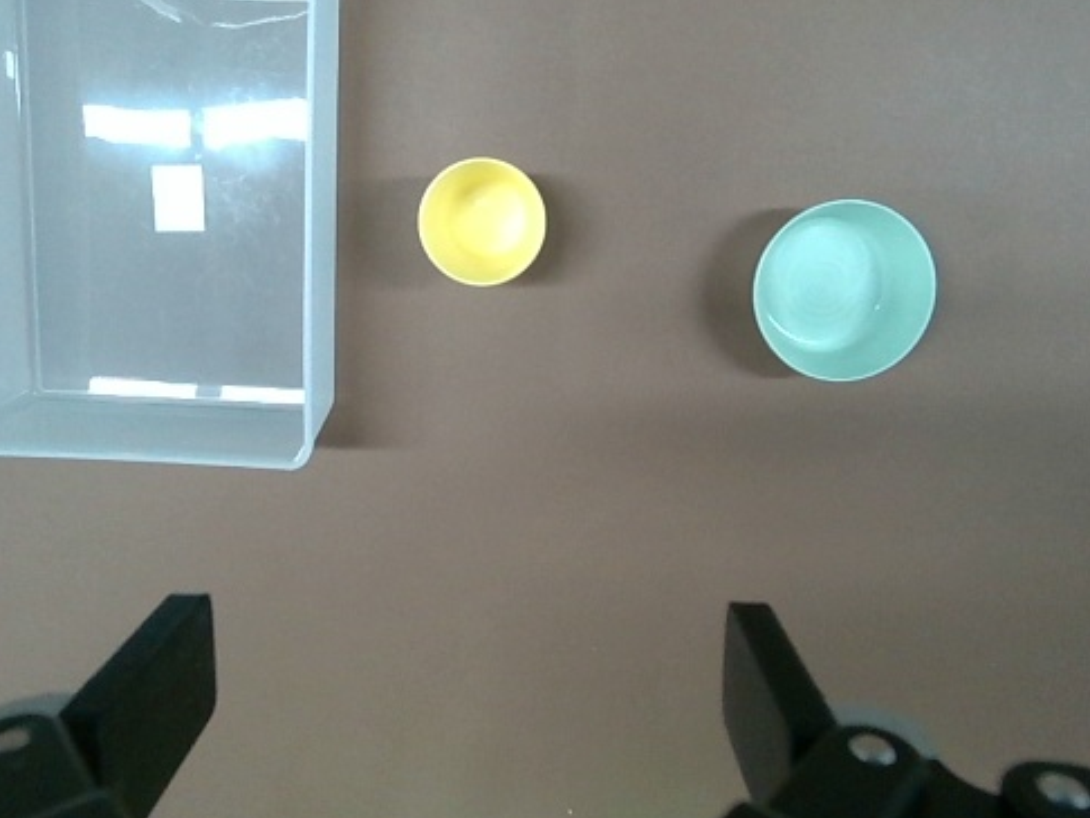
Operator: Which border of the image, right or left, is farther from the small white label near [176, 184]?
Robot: right
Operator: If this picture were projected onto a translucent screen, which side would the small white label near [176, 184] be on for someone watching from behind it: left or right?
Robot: right
